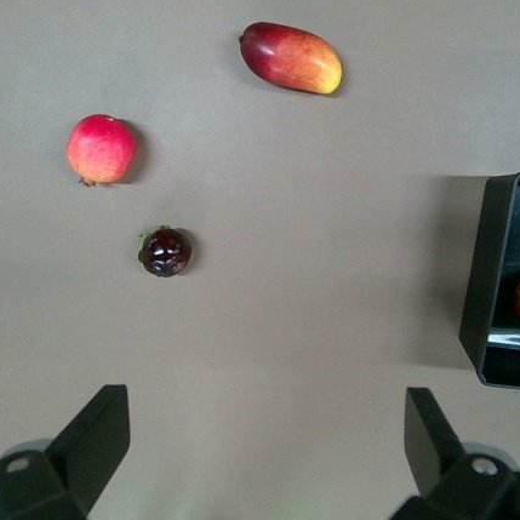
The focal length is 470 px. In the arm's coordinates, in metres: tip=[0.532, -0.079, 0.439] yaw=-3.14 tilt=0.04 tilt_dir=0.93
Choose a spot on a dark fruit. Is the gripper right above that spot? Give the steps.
Dark fruit: pixel (165, 251)
Going straight down, the gripper lands at: (297, 240)
Offset right in the picture ≈ -0.157 m
Offset up in the picture ≈ -0.006 m
Picture right, in the arm's axes = (cos(yaw), sin(yaw)) = (cos(-3.14), sin(-3.14)) = (-1.000, -0.002)
Picture up, in the arm's axes = (-sin(yaw), cos(yaw)) = (0.002, -1.000)
Move = offset right * picture right + offset up * picture up = -0.157 * (-1.000, -0.002) + (-0.006) * (0.002, -1.000) = (0.157, 0.006) m
New position = tip + move = (0.532, -0.079) + (0.157, 0.006) = (0.689, -0.073) m
Distance to move = sqrt(0.157^2 + 0.006^2) = 0.157 m
Lined up (within 0.02 m)? 0.157 >= 0.02, so no
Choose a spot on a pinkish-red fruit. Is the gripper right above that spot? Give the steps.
Pinkish-red fruit: pixel (102, 148)
Going straight down, the gripper lands at: (297, 240)
Offset right in the picture ≈ -0.216 m
Offset up in the picture ≈ 0.116 m
Picture right, in the arm's axes = (cos(yaw), sin(yaw)) = (cos(-3.14), sin(-3.14)) = (-1.000, -0.002)
Picture up, in the arm's axes = (-sin(yaw), cos(yaw)) = (0.002, -1.000)
Move = offset right * picture right + offset up * picture up = -0.216 * (-1.000, -0.002) + 0.116 * (0.002, -1.000) = (0.216, -0.116) m
New position = tip + move = (0.532, -0.079) + (0.216, -0.116) = (0.748, -0.195) m
Distance to move = sqrt(0.216^2 + (-0.116)^2) = 0.245 m
Lined up (within 0.02 m)? 0.245 >= 0.02, so no
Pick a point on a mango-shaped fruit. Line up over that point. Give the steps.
Mango-shaped fruit: pixel (290, 57)
Going straight down, the gripper lands at: (297, 240)
Offset right in the picture ≈ -0.004 m
Offset up in the picture ≈ 0.211 m
Picture right, in the arm's axes = (cos(yaw), sin(yaw)) = (cos(-3.14), sin(-3.14)) = (-1.000, -0.002)
Picture up, in the arm's axes = (-sin(yaw), cos(yaw)) = (0.002, -1.000)
Move = offset right * picture right + offset up * picture up = -0.004 * (-1.000, -0.002) + 0.211 * (0.002, -1.000) = (0.004, -0.211) m
New position = tip + move = (0.532, -0.079) + (0.004, -0.211) = (0.536, -0.290) m
Distance to move = sqrt(0.004^2 + (-0.211)^2) = 0.211 m
Lined up before the move (within 0.02 m)? 0.211 >= 0.02, so no
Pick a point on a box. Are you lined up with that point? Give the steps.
Box: pixel (484, 289)
Going straight down, the gripper lands at: (297, 240)
Offset right in the picture ≈ 0.217 m
Offset up in the picture ≈ -0.051 m
Picture right, in the arm's axes = (cos(yaw), sin(yaw)) = (cos(-3.14), sin(-3.14)) = (-1.000, -0.002)
Picture up, in the arm's axes = (-sin(yaw), cos(yaw)) = (0.002, -1.000)
Move = offset right * picture right + offset up * picture up = 0.217 * (-1.000, -0.002) + (-0.051) * (0.002, -1.000) = (-0.217, 0.051) m
New position = tip + move = (0.532, -0.079) + (-0.217, 0.051) = (0.315, -0.028) m
Distance to move = sqrt((-0.217)^2 + 0.051^2) = 0.223 m
Lined up (within 0.02 m)? 0.223 >= 0.02, so no
